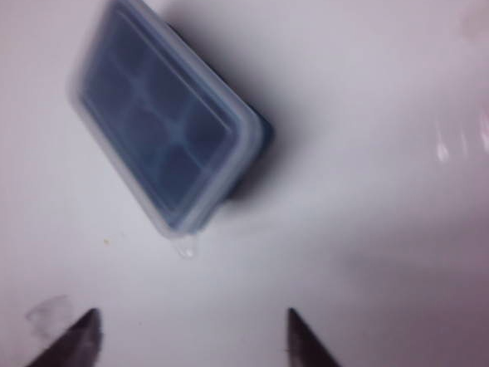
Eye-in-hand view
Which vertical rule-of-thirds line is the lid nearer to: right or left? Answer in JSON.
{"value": "left"}

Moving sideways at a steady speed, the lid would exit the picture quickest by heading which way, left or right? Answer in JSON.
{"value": "left"}

